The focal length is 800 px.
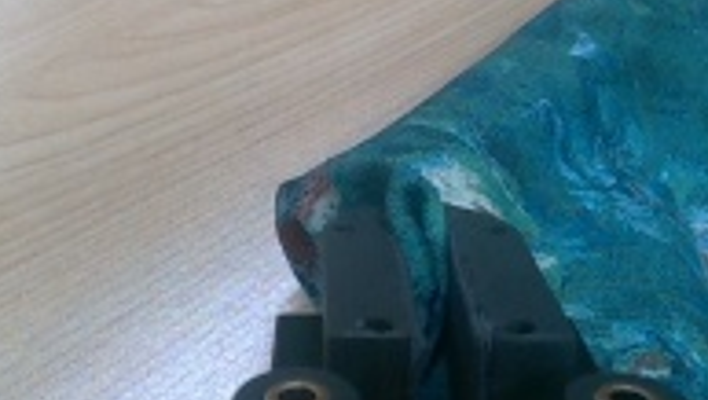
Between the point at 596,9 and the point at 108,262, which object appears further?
the point at 596,9

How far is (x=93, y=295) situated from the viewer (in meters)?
0.166

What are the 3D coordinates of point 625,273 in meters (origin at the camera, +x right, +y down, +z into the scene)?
(0.059, 0.016, 0.172)

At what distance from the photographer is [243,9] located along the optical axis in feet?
0.726

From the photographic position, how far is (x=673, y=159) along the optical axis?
205 millimetres

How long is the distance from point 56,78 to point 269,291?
0.257ft

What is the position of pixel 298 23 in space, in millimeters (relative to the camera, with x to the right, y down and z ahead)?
(-15, -48, 221)

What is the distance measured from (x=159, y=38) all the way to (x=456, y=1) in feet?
0.285

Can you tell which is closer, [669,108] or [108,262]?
[108,262]

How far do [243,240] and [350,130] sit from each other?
0.043 metres

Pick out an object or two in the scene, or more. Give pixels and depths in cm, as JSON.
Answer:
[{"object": "cloth", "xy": [372, 192], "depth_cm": 13.0}]

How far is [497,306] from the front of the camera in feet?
0.284

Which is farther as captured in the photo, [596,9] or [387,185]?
[596,9]

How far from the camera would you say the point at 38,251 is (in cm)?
17.0

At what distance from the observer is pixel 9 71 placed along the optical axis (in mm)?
196

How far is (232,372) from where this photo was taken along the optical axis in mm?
161

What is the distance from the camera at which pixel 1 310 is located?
0.528ft
